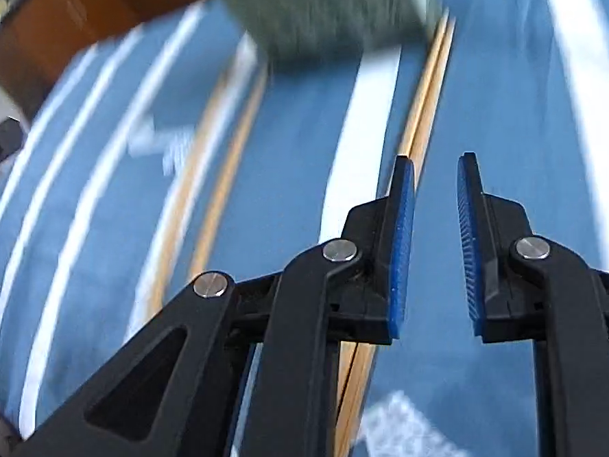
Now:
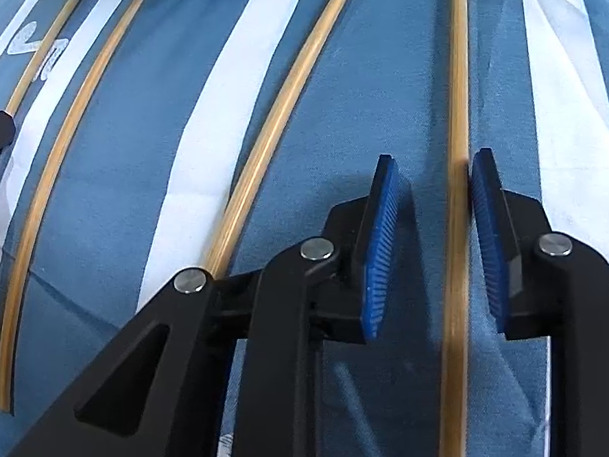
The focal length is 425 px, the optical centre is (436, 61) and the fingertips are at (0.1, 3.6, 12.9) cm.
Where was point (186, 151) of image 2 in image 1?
[330, 207]
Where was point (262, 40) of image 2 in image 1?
[374, 114]
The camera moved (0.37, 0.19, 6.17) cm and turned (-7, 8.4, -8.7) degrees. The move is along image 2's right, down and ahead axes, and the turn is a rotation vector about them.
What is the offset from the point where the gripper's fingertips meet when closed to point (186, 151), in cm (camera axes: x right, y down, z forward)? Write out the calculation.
Same point in image 1: (330, 207)
Lens distortion: too large to triangulate
Depth ≈ 14.1 cm
Right of the camera ≈ -9.7 cm
Down from the camera ≈ 3.5 cm
Offset = (right, down, depth) − fingertips = (-9.7, 3.5, 14.1) − (0.1, 3.6, 12.9) = (-9.8, -0.1, 1.2) cm
Is that point where the fingertips would close? no
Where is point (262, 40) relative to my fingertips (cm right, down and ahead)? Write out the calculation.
Same point in image 1: (374, 114)
Lens distortion: too large to triangulate
Depth ≈ 17.8 cm
Right of the camera ≈ -7.8 cm
Down from the camera ≈ -0.9 cm
Offset = (right, down, depth) − fingertips = (-7.8, -0.9, 17.8) − (0.1, 3.6, 12.9) = (-7.9, -4.5, 4.9) cm
Is that point where the fingertips would close? no
